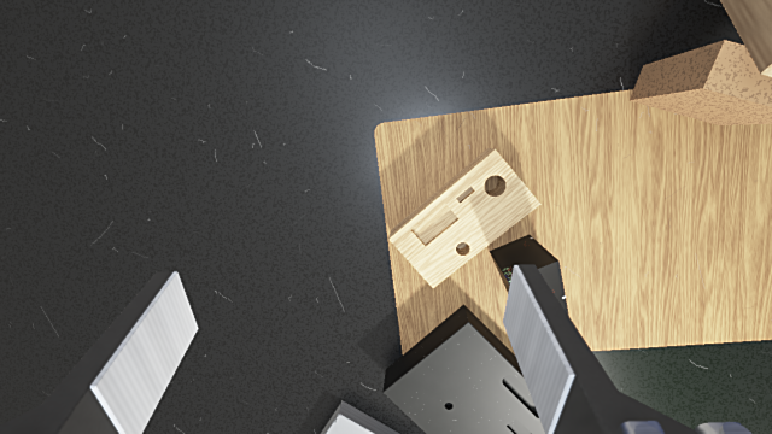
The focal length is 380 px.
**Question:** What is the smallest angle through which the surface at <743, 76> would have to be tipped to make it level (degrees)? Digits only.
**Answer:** 0

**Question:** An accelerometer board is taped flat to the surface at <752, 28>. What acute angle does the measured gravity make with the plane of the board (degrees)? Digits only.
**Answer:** 0

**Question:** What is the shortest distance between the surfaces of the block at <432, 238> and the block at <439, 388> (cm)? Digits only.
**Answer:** 4.7

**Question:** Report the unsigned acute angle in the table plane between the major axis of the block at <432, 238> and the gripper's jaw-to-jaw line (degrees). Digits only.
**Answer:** 41

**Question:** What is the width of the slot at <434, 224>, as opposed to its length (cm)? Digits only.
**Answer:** 2.1

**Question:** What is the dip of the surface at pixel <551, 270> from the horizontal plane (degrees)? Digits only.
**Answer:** 32

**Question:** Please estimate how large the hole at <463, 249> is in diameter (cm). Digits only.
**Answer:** 1.3

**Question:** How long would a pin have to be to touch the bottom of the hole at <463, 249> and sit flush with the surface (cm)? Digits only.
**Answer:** 2.3

